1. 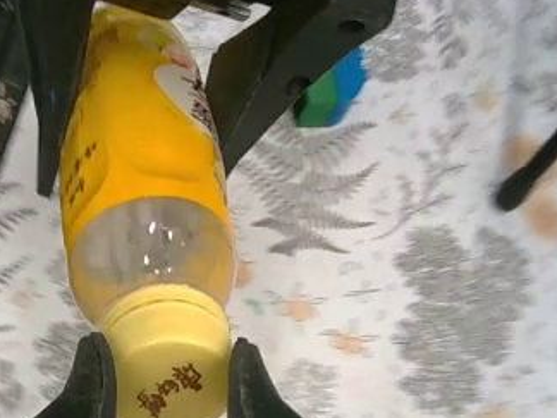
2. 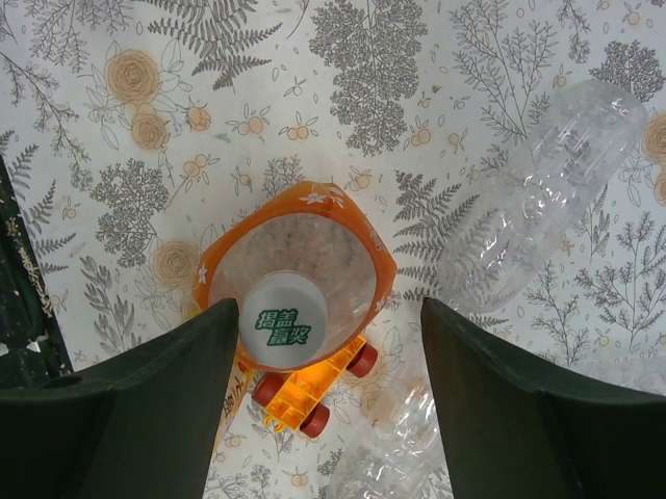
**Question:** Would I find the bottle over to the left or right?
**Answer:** right

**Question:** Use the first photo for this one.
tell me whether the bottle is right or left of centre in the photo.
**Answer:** left

